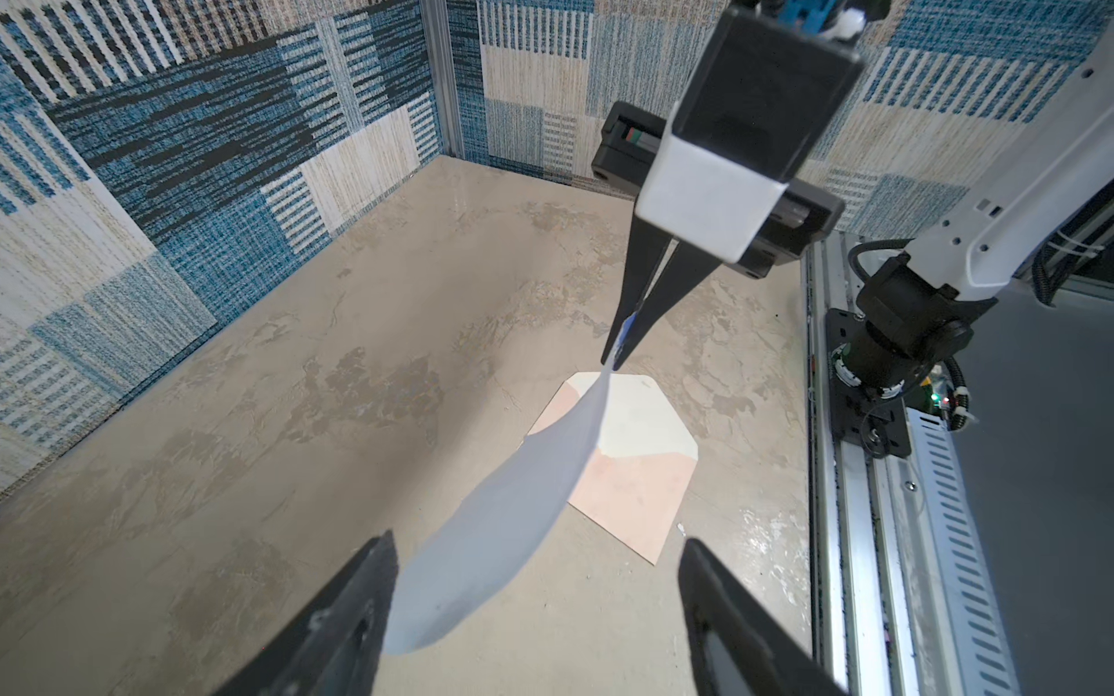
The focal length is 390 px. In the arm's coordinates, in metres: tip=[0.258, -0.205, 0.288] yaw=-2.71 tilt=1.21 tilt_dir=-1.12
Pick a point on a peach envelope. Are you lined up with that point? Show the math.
Peach envelope: at (633, 488)
Spot straight below the gripper: (544, 671)
Error right in the image ≈ 0.091 m
Error up in the image ≈ 0.132 m
Image right, in the arm's axes = (cos(yaw), sin(yaw)) = (cos(-2.71), sin(-2.71)) = (-0.908, -0.418)
Image up, in the arm's axes = (-sin(yaw), cos(yaw)) = (0.418, -0.908)
Move = error right × image right + error up × image up = 0.091 × (-0.908, -0.418) + 0.132 × (0.418, -0.908) = (-0.027, -0.158) m
Target = tip + move = (0.258, -0.205) + (-0.027, -0.158) = (0.231, -0.363) m
Distance to move = √((-0.027)² + (-0.158)²) = 0.160 m
Lined up (within 0.02 m)? 0.160 ≥ 0.02, so no
